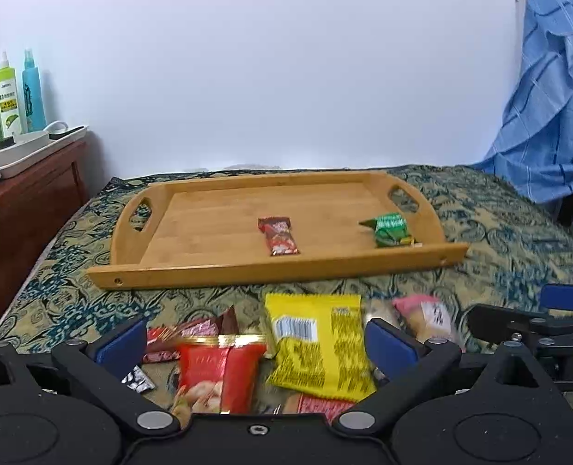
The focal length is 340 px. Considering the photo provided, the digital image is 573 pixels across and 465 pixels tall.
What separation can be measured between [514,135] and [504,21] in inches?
11.62

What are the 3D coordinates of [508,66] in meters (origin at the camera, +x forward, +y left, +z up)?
(0.662, -0.568, 0.417)

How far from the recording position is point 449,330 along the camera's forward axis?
0.232 m

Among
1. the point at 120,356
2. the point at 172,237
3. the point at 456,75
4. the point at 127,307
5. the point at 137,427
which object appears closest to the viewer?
the point at 137,427

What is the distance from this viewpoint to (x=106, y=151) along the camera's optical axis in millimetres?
663

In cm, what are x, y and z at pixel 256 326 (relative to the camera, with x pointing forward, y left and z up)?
(25.1, 2.2, -7.0)

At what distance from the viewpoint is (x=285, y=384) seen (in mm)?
202

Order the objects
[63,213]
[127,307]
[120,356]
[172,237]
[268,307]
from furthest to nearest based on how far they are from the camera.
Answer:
[63,213], [172,237], [127,307], [268,307], [120,356]

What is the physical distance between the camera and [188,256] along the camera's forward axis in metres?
0.343

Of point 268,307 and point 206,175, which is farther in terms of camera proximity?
point 206,175

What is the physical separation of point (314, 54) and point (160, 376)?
635 mm

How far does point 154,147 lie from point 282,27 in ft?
1.187

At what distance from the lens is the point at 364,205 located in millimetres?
458

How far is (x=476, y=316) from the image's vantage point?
0.587ft

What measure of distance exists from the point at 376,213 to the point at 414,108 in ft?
1.331

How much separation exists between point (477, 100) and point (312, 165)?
44.9cm

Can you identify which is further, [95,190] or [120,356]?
[95,190]

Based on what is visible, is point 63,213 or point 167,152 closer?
point 63,213

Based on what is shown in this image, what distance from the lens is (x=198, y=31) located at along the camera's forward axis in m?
0.580

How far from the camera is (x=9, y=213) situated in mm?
348

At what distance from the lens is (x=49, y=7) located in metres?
0.487

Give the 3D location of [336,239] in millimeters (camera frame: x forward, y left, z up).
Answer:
(370, -54, -8)

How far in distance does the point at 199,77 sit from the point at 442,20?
552 millimetres
